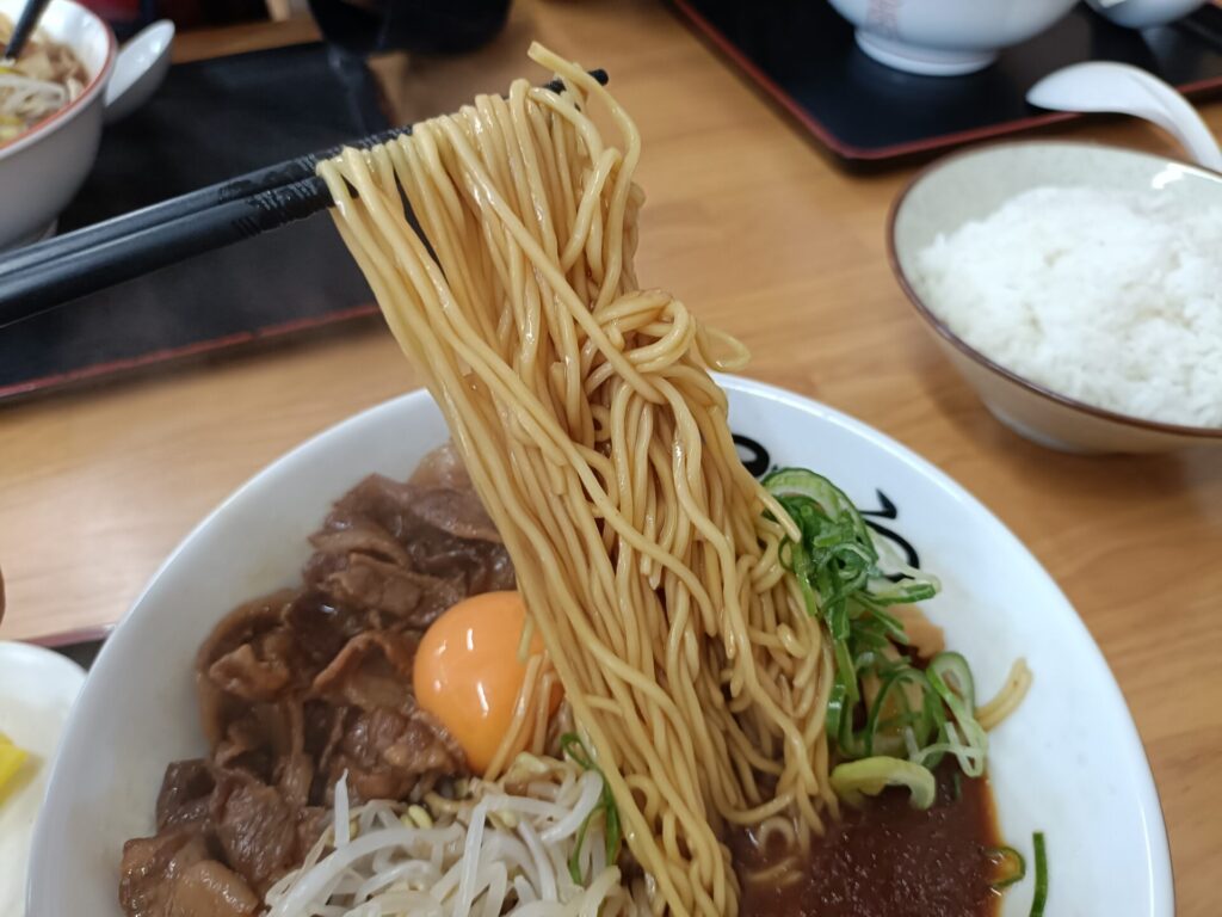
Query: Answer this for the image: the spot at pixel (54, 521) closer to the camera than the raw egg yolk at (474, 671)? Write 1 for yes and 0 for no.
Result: 0
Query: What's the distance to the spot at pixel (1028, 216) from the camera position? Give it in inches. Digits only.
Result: 12.8
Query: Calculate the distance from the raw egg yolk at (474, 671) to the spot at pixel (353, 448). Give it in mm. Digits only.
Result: 55
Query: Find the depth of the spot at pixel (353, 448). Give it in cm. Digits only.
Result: 26.3
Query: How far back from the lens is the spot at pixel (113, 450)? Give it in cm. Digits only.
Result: 31.1
